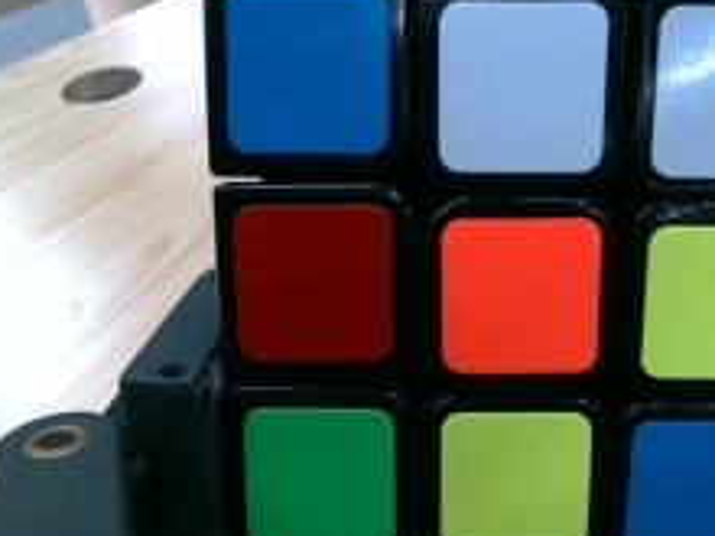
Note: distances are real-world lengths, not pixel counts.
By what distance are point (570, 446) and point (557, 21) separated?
4.3cm

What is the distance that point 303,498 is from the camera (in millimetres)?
78

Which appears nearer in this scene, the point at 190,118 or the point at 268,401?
the point at 268,401

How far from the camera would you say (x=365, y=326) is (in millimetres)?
74

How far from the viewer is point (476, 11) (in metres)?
0.066

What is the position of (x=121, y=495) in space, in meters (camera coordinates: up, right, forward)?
(-0.020, -0.021, 0.063)

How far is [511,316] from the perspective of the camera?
0.235ft

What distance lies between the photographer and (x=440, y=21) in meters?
0.066

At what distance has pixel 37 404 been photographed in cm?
25.3

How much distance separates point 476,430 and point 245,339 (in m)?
0.026

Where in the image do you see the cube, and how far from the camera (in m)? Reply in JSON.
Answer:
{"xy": [518, 274], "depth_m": 0.071}

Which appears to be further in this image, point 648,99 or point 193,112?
point 193,112

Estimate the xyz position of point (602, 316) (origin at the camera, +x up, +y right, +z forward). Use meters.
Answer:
(-0.005, 0.025, 0.071)

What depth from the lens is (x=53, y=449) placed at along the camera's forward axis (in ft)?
0.235

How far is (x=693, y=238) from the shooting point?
0.068m

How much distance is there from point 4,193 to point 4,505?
34.1 cm
